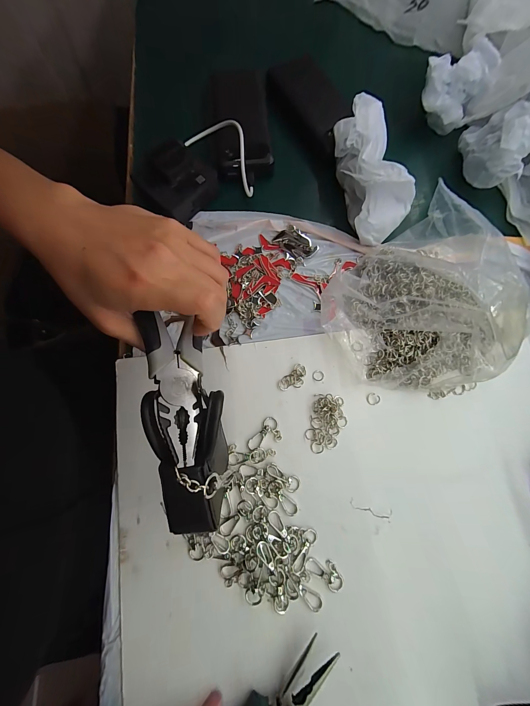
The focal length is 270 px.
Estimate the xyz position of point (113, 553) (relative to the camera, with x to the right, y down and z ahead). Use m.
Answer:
(-0.144, 0.190, 0.256)

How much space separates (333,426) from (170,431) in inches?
6.93

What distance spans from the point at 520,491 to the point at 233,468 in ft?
0.965

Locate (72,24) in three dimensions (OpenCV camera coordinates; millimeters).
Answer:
(-449, -764, 629)

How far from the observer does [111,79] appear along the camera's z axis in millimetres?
702

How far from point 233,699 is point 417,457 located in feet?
0.891

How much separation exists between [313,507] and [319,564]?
0.164 feet

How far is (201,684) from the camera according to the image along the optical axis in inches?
9.36

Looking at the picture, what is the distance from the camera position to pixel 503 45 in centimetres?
31.2

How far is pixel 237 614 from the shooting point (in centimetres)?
25.0

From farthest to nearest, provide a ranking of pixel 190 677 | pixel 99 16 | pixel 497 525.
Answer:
pixel 99 16, pixel 497 525, pixel 190 677

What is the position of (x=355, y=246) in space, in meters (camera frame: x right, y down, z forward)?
(0.111, -0.131, 0.332)

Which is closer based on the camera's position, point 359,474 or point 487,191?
point 359,474

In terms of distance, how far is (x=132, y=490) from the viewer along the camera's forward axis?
0.891ft

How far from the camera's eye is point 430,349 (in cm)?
29.0

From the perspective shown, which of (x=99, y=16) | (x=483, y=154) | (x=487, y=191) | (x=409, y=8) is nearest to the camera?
(x=483, y=154)

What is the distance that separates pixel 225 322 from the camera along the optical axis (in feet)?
1.022

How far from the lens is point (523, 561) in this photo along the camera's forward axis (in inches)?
10.39

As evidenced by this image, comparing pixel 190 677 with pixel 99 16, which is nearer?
pixel 190 677

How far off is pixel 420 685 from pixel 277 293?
40.4 cm

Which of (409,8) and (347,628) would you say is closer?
(347,628)

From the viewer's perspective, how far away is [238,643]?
245mm

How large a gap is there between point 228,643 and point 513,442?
0.346 metres
